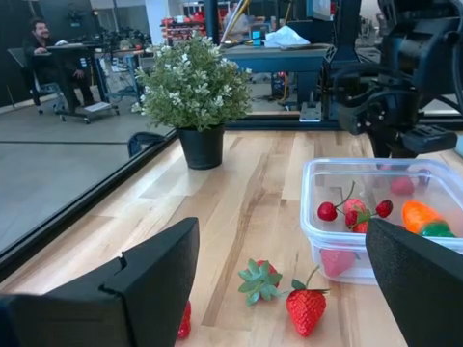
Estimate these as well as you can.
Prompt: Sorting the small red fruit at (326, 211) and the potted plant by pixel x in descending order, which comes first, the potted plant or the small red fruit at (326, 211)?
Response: the small red fruit

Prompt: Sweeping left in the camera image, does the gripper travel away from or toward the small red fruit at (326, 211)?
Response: away from

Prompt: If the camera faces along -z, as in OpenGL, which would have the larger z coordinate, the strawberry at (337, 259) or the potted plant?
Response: the strawberry

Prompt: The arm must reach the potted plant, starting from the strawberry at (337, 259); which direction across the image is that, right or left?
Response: left

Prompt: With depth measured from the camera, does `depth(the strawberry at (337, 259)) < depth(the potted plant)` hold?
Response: yes

